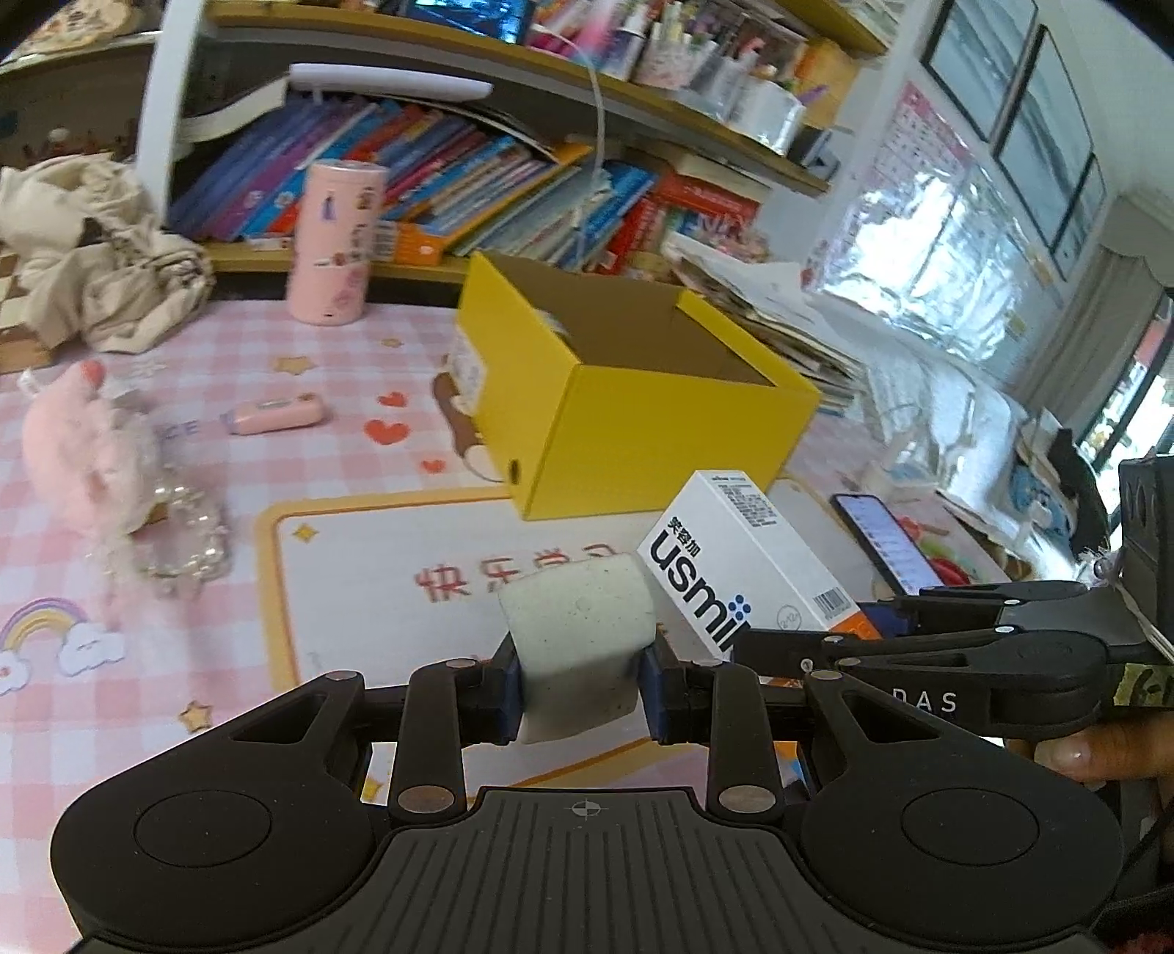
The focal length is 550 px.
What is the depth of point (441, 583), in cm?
30.0
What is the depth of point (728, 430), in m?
0.394
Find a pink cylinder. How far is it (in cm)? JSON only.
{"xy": [344, 194], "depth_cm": 40.8}
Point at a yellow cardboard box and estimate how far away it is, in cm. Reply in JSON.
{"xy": [601, 389], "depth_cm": 31.4}
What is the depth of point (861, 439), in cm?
77.6
